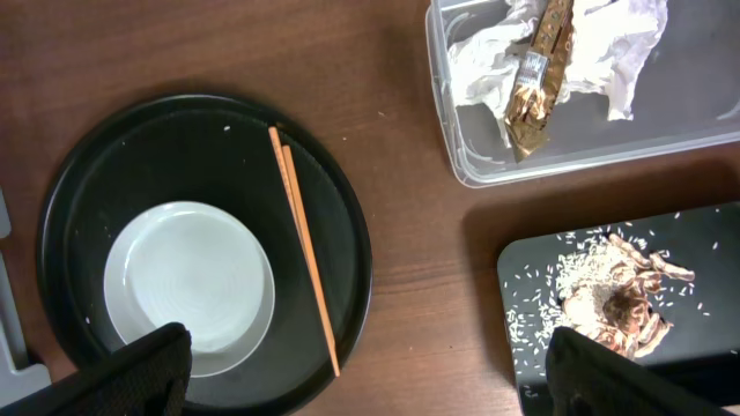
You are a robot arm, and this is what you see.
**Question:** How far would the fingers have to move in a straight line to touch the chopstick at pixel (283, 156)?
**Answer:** 31.7 cm.

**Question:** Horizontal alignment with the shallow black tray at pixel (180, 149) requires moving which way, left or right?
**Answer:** Left.

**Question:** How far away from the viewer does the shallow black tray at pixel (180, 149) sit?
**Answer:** 40.1 cm.

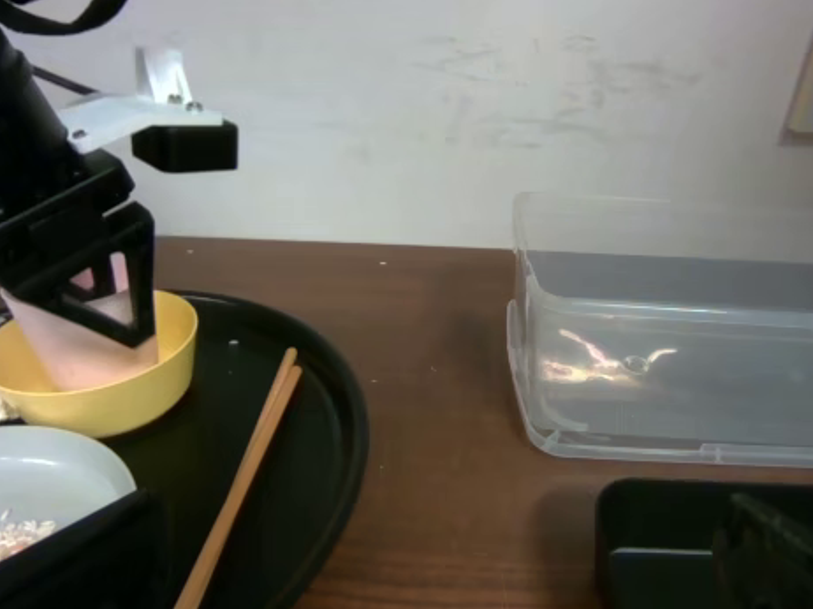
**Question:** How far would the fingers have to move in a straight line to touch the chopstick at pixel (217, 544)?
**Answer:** 21.0 cm.

